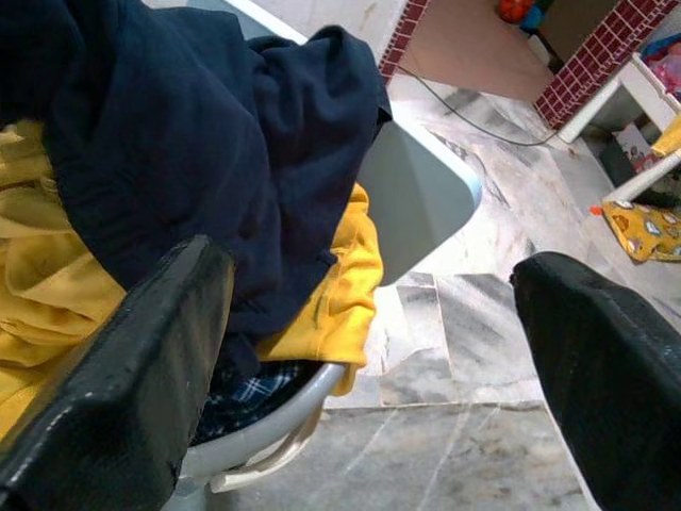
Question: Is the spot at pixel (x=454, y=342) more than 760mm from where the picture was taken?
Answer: yes

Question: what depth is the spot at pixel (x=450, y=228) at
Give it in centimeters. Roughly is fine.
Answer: 43

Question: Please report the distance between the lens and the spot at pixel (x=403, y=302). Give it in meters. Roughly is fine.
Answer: 1.10

